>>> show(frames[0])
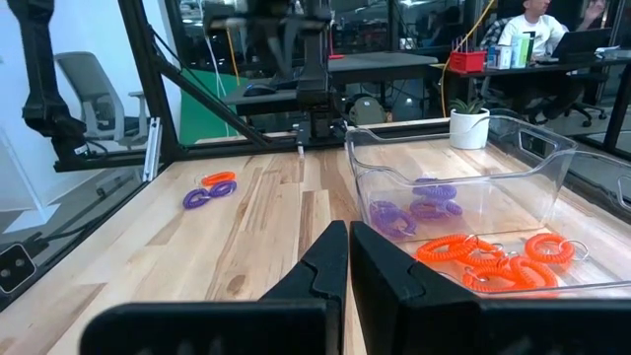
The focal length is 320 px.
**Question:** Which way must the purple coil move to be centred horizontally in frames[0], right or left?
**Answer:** Left.

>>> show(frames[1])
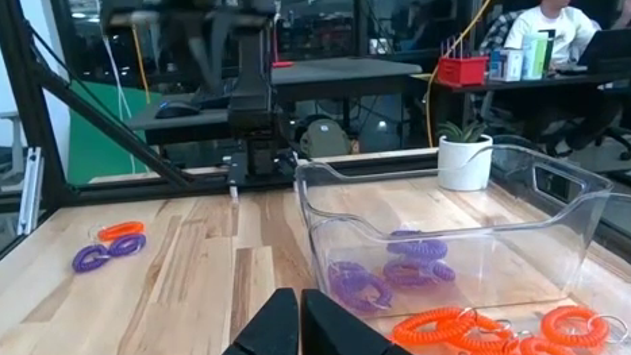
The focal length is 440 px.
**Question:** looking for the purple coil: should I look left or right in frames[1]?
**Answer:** Right.

